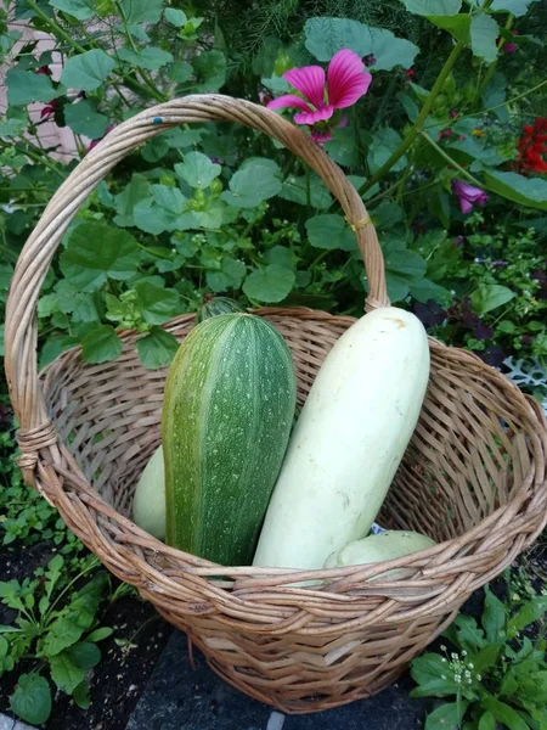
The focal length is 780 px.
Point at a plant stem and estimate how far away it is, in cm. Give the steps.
Pixel: (418, 121)
Edges: (361, 194), (464, 44)
Size in pixels = sqrt((464 - 361)**2 + (194 - 44)**2) = 182 px
Physical size ~ 19.9 cm
Depth = focal length * physical size / size in pixels = 780 * 19.9 / 182 = 85.3 cm
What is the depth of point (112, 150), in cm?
76.0
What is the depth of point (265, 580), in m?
0.625
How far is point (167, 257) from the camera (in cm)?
98.3
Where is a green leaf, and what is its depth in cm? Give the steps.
Pixel: (357, 41)
Edges: (304, 31), (416, 54)
Size in pixels = sqrt((416 - 304)**2 + (54 - 31)**2) = 114 px
Physical size ~ 12.8 cm
Depth = focal length * physical size / size in pixels = 780 * 12.8 / 114 = 87.6 cm
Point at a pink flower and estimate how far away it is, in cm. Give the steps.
Pixel: (325, 90)
Edges: (270, 108), (364, 65)
Size in pixels = sqrt((364 - 270)**2 + (108 - 65)**2) = 103 px
Physical size ~ 10.7 cm
Depth = focal length * physical size / size in pixels = 780 * 10.7 / 103 = 81.0 cm
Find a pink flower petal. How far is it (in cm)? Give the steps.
Pixel: (347, 79)
Edges: (343, 107), (349, 50)
Size in pixels = sqrt((349 - 343)**2 + (107 - 50)**2) = 57 px
Physical size ~ 5.9 cm
Depth = focal length * physical size / size in pixels = 780 * 5.9 / 57 = 80.7 cm
